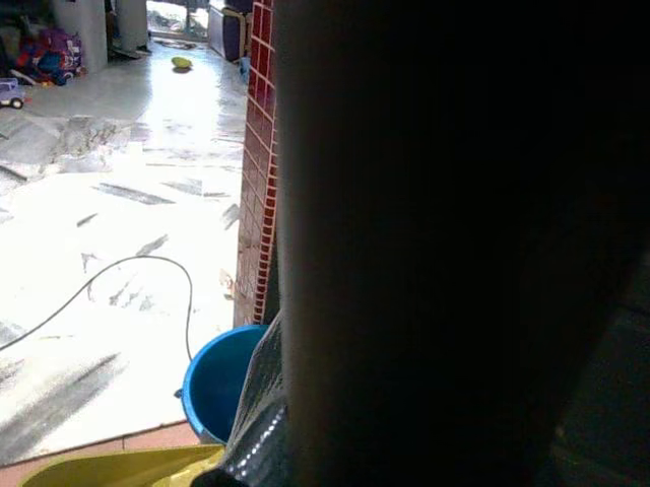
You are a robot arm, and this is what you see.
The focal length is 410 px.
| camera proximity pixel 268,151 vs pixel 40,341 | Pixel 268,151 |
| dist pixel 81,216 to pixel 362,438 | 164.1 centimeters |
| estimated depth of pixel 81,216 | 146.3 centimeters |
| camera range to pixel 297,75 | 6.9 centimeters |
